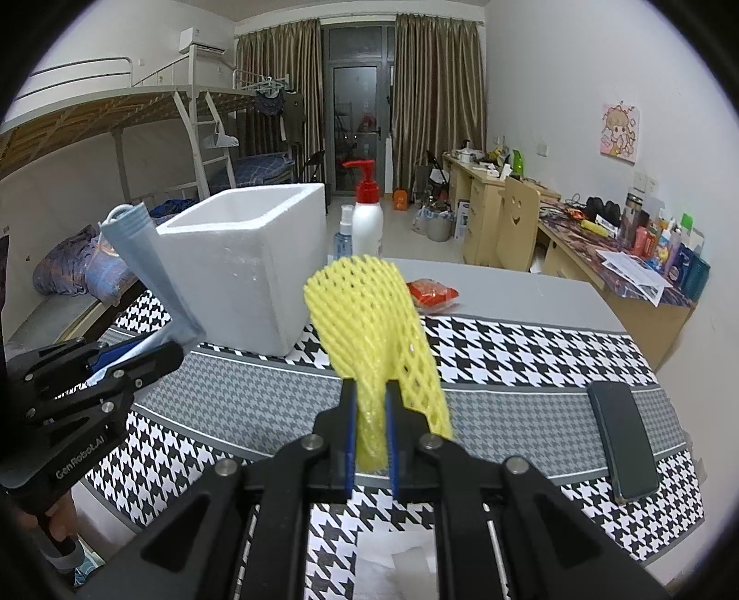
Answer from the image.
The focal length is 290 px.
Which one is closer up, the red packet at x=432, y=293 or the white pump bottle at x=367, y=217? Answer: the white pump bottle
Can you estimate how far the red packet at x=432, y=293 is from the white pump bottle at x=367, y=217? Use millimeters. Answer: 138 millimeters
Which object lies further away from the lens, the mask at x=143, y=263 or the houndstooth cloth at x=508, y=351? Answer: the houndstooth cloth
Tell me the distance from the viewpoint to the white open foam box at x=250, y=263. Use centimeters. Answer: 23.9 centimeters
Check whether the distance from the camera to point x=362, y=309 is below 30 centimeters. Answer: yes
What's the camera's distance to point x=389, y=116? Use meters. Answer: 3.019 meters
